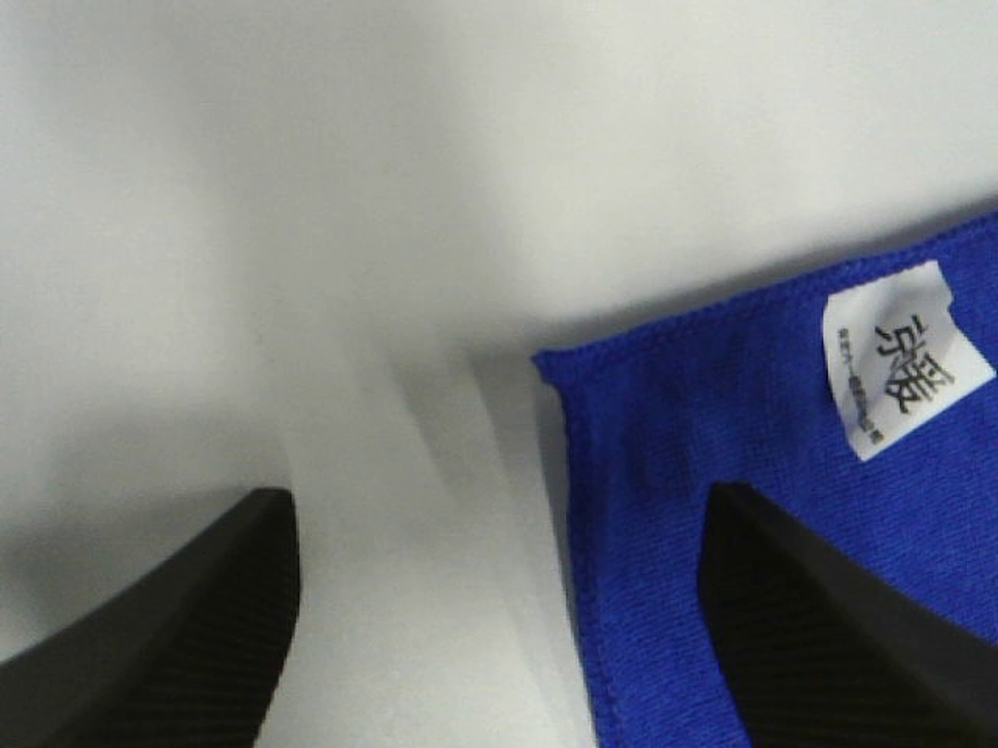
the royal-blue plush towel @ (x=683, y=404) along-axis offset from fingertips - 0.031 meters.
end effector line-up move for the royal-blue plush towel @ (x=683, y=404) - 0.036 meters to the right / 0.009 meters up.
